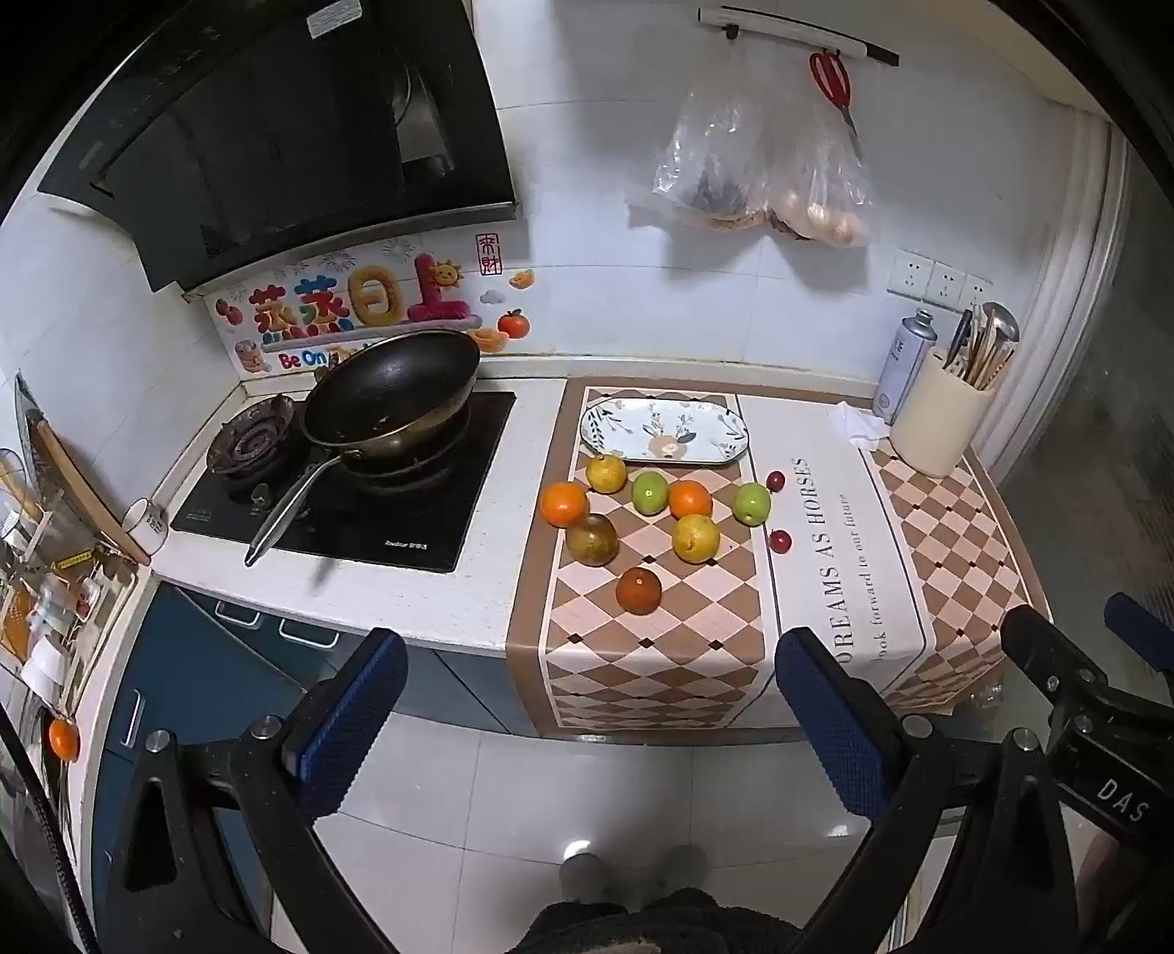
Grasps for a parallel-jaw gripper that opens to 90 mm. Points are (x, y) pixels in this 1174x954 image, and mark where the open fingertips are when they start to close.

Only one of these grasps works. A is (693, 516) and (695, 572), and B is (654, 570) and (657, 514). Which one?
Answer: A

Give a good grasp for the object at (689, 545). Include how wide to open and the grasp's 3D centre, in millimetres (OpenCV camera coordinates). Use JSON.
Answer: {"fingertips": [[667, 523], [721, 563]], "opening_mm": 89, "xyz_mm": [129, 58, 560]}

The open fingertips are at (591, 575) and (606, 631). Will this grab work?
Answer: No

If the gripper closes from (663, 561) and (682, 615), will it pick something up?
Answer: No

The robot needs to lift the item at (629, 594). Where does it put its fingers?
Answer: [[608, 591], [668, 598]]

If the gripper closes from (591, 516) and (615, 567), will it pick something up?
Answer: Yes

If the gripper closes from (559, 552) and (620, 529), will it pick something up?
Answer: Yes

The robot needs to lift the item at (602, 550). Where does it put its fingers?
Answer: [[559, 546], [625, 542]]

